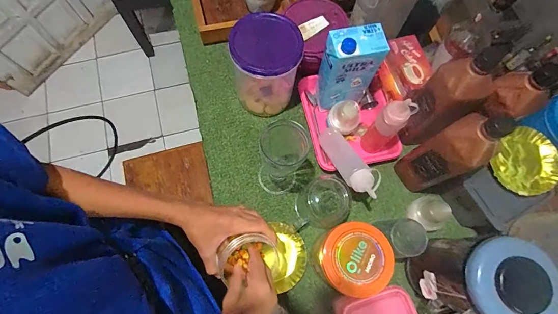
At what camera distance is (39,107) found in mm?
1763

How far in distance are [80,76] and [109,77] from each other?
16.8cm

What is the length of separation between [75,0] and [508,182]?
2126 millimetres

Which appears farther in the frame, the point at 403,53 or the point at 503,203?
the point at 403,53

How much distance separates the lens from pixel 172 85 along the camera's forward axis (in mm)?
1880

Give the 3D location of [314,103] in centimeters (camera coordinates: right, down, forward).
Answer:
(8.1, -12.1, 69.0)

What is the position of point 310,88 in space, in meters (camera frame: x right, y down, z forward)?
(0.071, -0.154, 0.694)

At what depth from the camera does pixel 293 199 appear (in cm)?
63.1

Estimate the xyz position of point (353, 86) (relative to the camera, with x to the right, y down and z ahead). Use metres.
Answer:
(0.150, -0.142, 0.618)

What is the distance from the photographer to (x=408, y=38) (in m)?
0.633

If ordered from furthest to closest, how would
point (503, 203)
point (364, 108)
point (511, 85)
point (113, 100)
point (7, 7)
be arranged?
point (113, 100) → point (7, 7) → point (364, 108) → point (503, 203) → point (511, 85)

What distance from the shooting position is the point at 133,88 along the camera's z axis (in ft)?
6.055

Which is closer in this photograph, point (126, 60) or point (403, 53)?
point (403, 53)

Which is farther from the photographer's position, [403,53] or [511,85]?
[403,53]

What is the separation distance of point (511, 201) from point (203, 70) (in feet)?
2.202

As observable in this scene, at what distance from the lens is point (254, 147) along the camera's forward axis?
663mm

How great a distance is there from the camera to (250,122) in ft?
2.220

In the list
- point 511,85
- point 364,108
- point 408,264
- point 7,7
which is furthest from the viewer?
point 7,7

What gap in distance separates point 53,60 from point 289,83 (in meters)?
1.783

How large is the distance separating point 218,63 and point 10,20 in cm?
144.3

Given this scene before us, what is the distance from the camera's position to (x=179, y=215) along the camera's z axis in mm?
433

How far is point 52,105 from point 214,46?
5.152 ft

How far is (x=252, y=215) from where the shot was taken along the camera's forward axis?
0.460m
